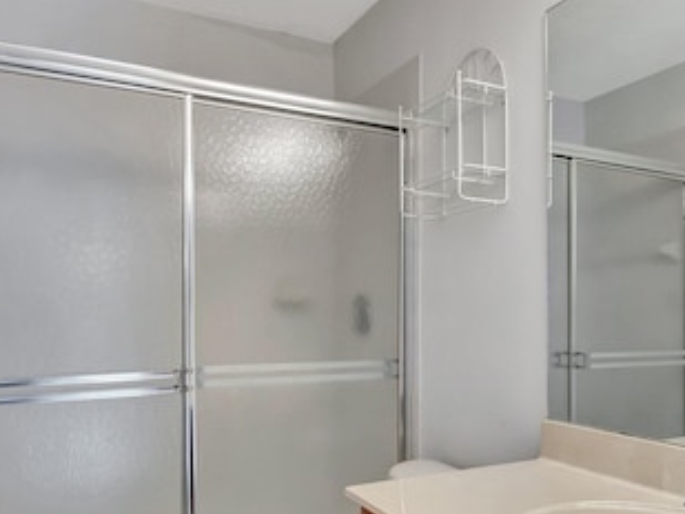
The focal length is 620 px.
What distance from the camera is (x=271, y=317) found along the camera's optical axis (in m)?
2.13

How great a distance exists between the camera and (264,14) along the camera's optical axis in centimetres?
274

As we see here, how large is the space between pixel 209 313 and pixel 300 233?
391 mm

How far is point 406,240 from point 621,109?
3.35 ft

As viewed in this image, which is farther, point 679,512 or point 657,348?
point 657,348

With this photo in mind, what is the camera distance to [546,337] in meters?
1.53

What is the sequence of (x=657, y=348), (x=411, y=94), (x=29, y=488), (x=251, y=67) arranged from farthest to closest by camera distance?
(x=251, y=67)
(x=411, y=94)
(x=29, y=488)
(x=657, y=348)

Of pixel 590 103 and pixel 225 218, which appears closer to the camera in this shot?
pixel 590 103

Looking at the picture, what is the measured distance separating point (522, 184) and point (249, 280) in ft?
3.08

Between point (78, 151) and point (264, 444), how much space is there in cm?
103

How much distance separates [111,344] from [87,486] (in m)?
0.41

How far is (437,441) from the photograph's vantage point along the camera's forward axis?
204 centimetres

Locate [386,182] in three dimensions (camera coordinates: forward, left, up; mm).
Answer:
(2319, -179, 264)

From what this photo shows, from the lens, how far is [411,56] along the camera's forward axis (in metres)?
2.27

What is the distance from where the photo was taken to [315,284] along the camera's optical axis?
2.18m

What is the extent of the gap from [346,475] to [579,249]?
1.18 meters

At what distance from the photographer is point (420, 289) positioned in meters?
2.22

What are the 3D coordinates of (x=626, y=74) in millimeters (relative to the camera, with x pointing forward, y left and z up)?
(1375, -655, 422)

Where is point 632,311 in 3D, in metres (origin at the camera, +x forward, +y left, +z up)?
(1.34, -0.68, -0.12)

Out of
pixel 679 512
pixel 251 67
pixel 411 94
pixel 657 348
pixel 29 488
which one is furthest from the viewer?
pixel 251 67

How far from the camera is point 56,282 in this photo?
76.3 inches

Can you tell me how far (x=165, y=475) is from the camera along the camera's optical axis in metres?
1.99

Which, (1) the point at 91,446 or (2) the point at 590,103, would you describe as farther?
(1) the point at 91,446
